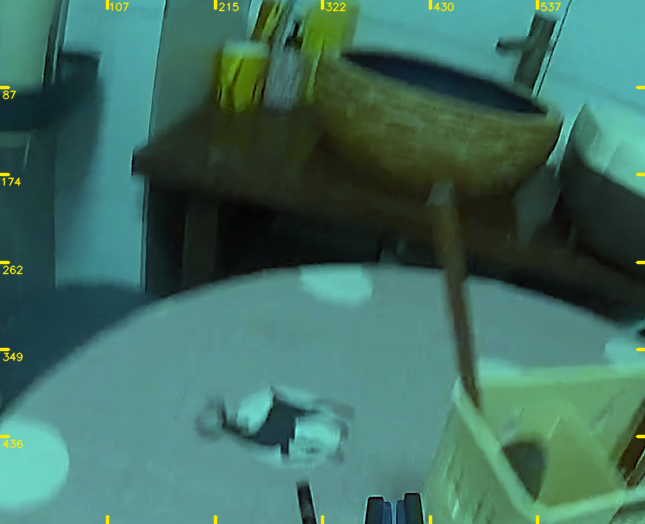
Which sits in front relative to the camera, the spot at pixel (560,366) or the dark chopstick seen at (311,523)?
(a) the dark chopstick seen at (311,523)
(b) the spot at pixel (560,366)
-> (a) the dark chopstick seen at (311,523)
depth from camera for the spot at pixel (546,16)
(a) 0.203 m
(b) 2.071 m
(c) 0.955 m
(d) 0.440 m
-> (c) 0.955 m
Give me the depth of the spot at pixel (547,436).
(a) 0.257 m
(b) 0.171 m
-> (a) 0.257 m
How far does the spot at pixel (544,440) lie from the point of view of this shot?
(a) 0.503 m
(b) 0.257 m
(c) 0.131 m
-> (b) 0.257 m
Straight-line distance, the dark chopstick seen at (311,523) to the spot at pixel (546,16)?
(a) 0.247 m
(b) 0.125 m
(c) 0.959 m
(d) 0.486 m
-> (c) 0.959 m
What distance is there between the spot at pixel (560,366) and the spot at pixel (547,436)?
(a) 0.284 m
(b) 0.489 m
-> (a) 0.284 m
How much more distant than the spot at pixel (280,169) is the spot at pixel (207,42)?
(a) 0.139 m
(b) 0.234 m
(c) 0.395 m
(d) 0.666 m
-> (a) 0.139 m
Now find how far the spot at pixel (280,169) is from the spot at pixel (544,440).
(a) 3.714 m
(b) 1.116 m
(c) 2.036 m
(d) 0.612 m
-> (d) 0.612 m
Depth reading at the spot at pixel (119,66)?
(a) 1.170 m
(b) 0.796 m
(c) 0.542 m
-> (b) 0.796 m
